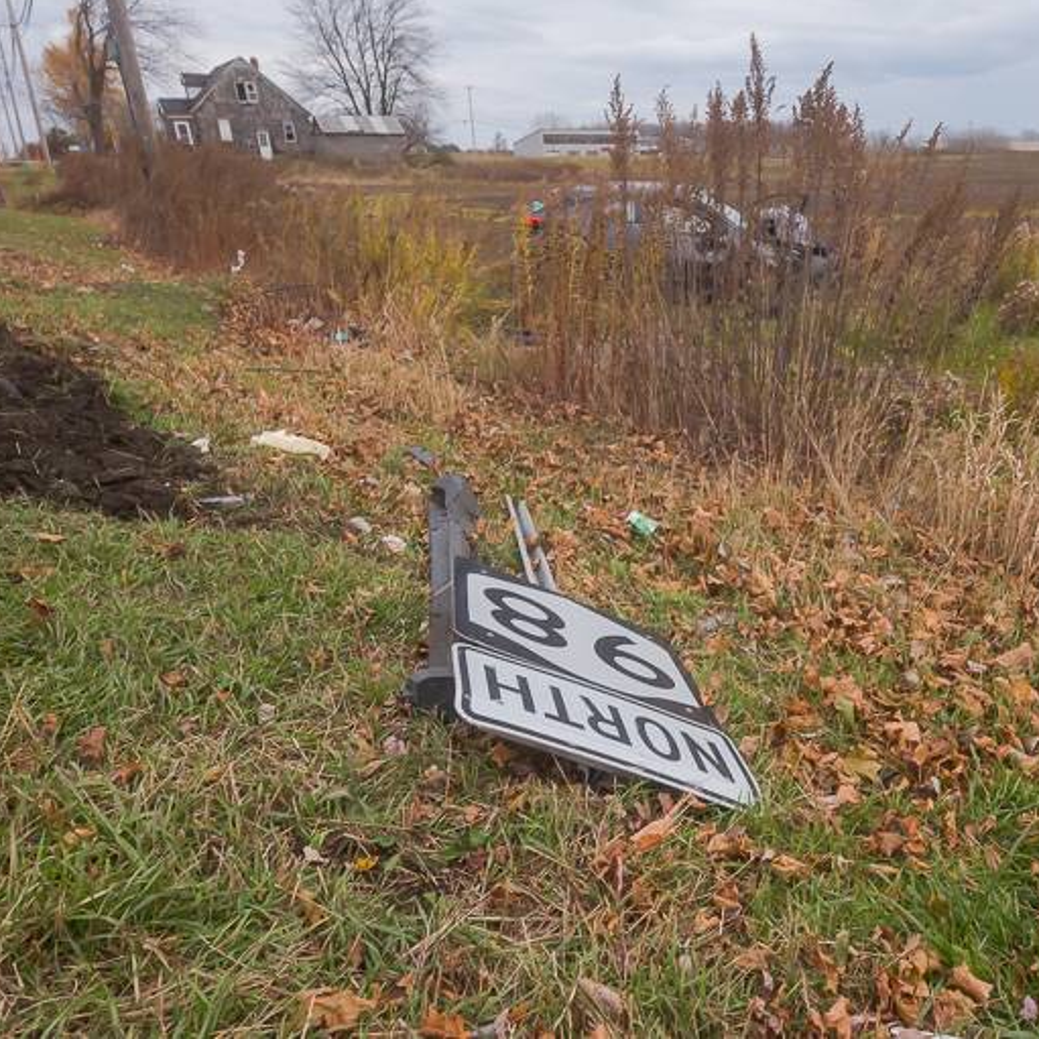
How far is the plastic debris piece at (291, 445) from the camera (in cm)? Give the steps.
Opposite edges: (254, 435), (330, 456)
True size ~ 39.1 cm
Size in the image = sqrt((330 - 254)**2 + (456 - 435)**2) = 79 px
Focal length ~ 830 px
Depth = focal length * true size / size in the image = 830 * 39.1 / 79 = 410.8 cm
